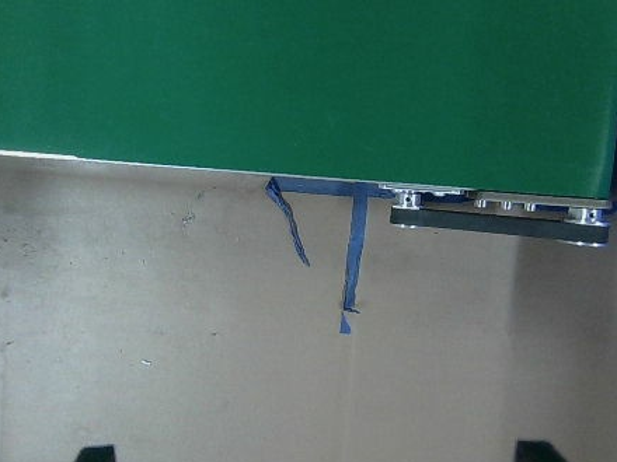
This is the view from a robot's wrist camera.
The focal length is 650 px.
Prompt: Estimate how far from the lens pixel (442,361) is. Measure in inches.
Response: 18

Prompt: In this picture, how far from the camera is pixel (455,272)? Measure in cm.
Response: 46

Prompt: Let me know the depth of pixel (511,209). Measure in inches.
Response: 16

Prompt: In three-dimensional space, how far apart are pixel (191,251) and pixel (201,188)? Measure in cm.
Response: 4

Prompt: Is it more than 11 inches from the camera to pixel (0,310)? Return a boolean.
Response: true

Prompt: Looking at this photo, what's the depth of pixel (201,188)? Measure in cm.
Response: 45

